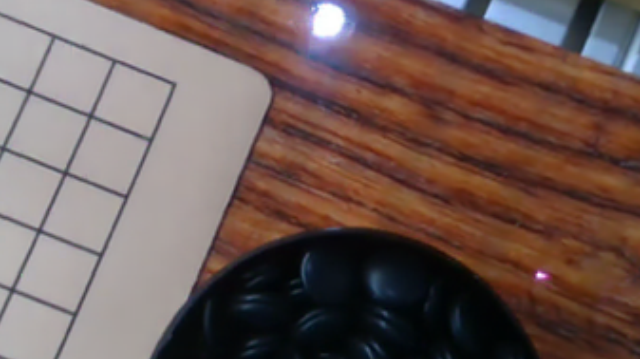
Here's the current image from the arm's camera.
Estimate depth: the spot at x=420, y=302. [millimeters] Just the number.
267

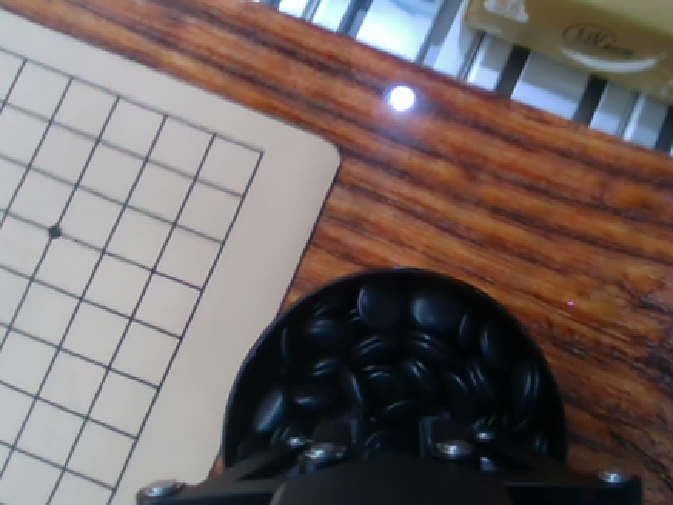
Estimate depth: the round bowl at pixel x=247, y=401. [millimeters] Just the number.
268

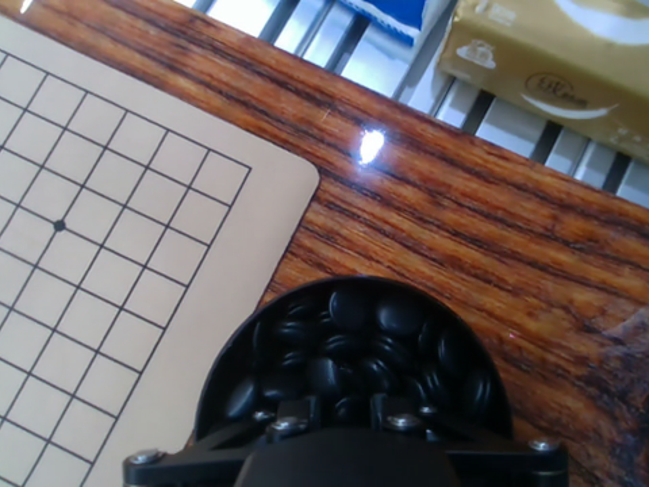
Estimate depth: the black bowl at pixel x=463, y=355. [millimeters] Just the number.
253

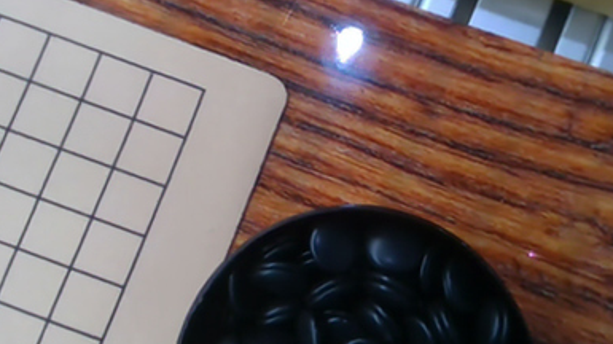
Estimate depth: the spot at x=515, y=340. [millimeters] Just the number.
250

